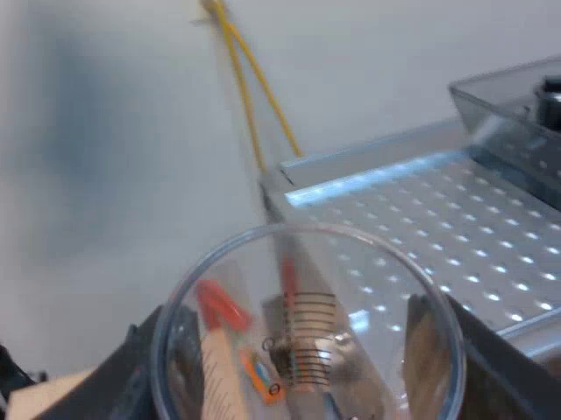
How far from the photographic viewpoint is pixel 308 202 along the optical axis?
1.301 feet

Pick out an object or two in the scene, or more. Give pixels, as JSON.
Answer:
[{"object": "clear bean hopper", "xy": [508, 105]}, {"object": "clear measuring glass", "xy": [302, 262]}]

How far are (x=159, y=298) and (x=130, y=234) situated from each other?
0.195 m

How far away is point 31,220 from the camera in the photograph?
1.132 metres

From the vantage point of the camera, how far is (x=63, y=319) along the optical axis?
1.265 metres

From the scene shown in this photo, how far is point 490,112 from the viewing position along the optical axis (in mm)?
374

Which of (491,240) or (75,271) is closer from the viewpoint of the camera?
(491,240)

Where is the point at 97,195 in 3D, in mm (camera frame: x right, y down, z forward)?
(-406, -60, 1142)

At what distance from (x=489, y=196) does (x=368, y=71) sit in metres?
0.859

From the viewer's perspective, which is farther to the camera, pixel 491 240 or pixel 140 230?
pixel 140 230

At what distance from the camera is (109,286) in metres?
1.252

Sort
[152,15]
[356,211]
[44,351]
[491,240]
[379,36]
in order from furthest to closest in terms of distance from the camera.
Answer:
[44,351], [379,36], [152,15], [356,211], [491,240]

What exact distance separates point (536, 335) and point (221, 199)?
1.005 meters

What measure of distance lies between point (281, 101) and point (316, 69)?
9.9 cm

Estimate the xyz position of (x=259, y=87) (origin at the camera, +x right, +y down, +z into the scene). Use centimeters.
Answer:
(-5.8, -28.6, 111.3)

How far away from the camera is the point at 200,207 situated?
121.4cm

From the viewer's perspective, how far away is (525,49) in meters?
1.253

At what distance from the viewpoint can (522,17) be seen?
1219 millimetres
